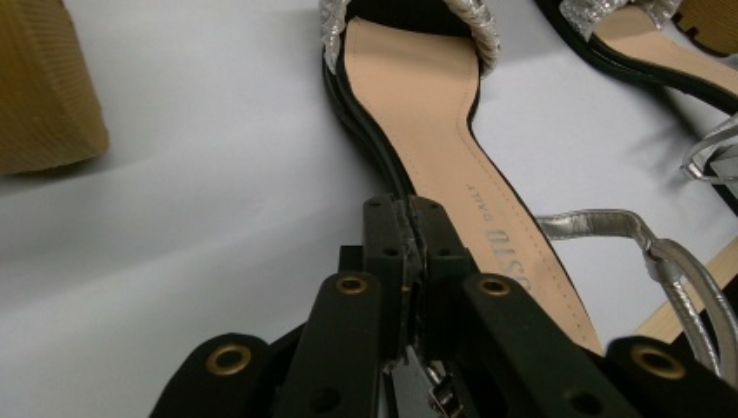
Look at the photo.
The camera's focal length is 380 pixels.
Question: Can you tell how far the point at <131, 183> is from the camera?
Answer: 13.7 cm.

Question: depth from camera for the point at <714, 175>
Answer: 25.5 cm.

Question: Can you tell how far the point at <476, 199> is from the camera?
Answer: 13.4 cm.

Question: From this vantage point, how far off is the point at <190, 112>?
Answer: 15.6 cm.

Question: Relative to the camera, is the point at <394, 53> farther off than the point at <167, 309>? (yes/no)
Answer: Yes.

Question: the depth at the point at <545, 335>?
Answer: 5.9 cm.

